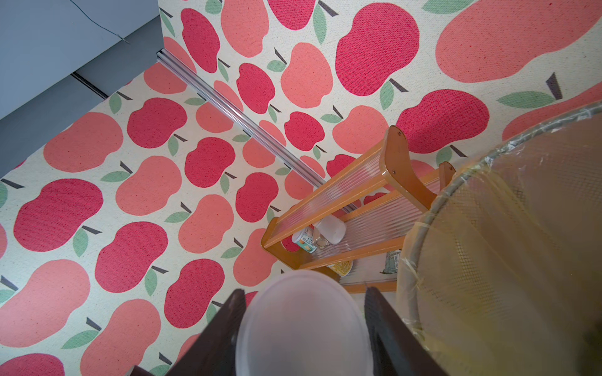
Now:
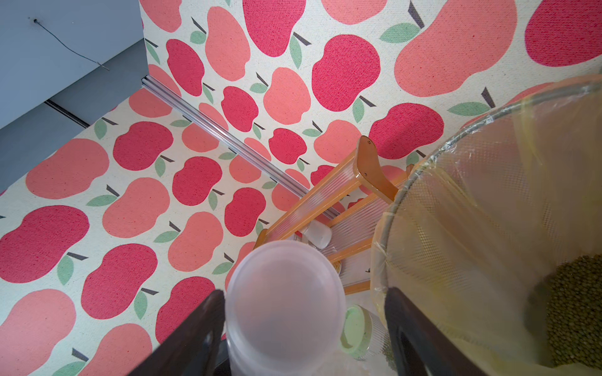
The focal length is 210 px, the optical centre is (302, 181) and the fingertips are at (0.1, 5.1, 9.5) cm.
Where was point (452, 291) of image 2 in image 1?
[494, 325]
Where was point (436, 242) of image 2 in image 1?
[478, 262]
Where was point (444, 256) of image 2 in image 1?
[485, 279]
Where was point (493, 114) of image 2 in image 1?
[591, 107]
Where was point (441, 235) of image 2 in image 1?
[485, 255]
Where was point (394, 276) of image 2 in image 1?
[425, 303]
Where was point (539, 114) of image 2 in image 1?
out of view
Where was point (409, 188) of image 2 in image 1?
[451, 195]
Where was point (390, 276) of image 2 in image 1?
[421, 303]
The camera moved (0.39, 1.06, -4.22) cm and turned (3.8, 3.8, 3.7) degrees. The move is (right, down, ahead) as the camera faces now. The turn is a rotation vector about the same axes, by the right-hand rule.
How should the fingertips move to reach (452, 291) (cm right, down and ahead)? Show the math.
In image 1: (494, 325)
Lens distortion: small
With the camera's turn undone = (494, 325) rotated by (-3.8, -3.8, -3.7) degrees = (487, 325)
Shift in x = 487 - 452 = 35 px
Pixels from centre = 487 - 302 = 185 px
Depth = (focal length × move right - pixels from centre × move ahead) / shift = (210 × 0.39 - 185 × (-4.22)) / 35 = (81.9 - (-780.7)) / 35 = 862.6 / 35 = 24.6 cm
Right of the camera ≈ 17.5 cm
Down from the camera ≈ 12.0 cm
Offset = (right, down, depth) - fingertips = (17.5, 12.0, 24.6) - (0.1, 5.1, 9.5) = (17.4, 6.9, 15.1) cm
If I closed now, would that point be between the fingertips? no
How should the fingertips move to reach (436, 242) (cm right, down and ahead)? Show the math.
In image 1: (478, 262)
Lens distortion: small
With the camera's turn undone = (478, 262) rotated by (-3.8, -3.8, -3.7) degrees = (465, 263)
Shift in x = 465 - 436 = 29 px
Pixels from centre = 465 - 302 = 163 px
Depth = (focal length × move right - pixels from centre × move ahead) / shift = (210 × 0.39 - 163 × (-4.22)) / 29 = (81.9 - (-687.86)) / 29 = 769.76 / 29 = 26.5 cm
Right of the camera ≈ 16.9 cm
Down from the camera ≈ 7.3 cm
Offset = (right, down, depth) - fingertips = (16.9, 7.3, 26.5) - (0.1, 5.1, 9.5) = (16.8, 2.2, 17.0) cm
If I closed now, would that point be between the fingertips? no
